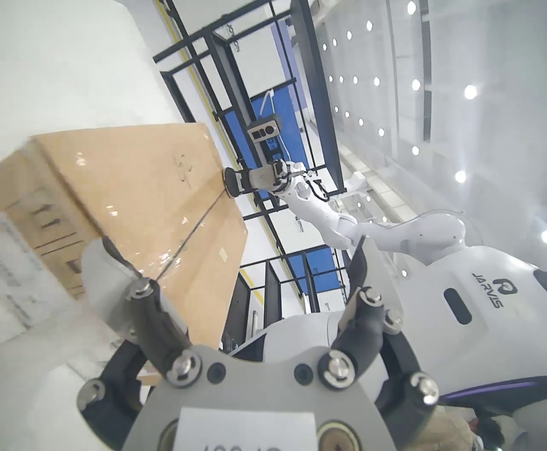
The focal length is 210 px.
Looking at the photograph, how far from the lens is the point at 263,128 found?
1.329 feet

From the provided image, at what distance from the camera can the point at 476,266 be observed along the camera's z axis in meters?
0.352

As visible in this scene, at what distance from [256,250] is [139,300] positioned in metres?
2.733

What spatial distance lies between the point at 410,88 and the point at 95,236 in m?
5.628

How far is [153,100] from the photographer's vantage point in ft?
1.657

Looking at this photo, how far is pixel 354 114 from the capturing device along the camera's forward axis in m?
5.526

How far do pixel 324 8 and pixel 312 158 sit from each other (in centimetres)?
340.6

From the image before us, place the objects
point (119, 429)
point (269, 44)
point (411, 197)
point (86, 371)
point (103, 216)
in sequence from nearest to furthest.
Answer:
point (119, 429)
point (103, 216)
point (86, 371)
point (269, 44)
point (411, 197)

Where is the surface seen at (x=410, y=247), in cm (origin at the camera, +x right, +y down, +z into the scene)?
(41.0, 5.1, 55.1)

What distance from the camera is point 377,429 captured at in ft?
0.148

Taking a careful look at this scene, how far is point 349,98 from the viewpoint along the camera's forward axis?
207.77 inches

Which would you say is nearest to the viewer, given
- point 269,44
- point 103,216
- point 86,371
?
point 103,216

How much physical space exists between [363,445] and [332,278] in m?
3.753

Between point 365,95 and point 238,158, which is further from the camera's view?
point 365,95

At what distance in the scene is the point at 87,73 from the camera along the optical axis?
32.4 centimetres

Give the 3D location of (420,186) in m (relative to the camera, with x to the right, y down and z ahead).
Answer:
(3.672, -0.992, 4.585)

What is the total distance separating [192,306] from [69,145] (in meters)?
0.156

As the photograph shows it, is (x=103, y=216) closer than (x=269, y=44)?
Yes

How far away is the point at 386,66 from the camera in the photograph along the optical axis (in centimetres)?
402.5

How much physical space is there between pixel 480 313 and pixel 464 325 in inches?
1.24

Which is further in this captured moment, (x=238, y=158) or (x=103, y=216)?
(x=238, y=158)

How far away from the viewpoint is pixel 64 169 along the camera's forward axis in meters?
0.114

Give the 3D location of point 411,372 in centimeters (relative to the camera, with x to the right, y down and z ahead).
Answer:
(5.2, 5.0, 6.7)
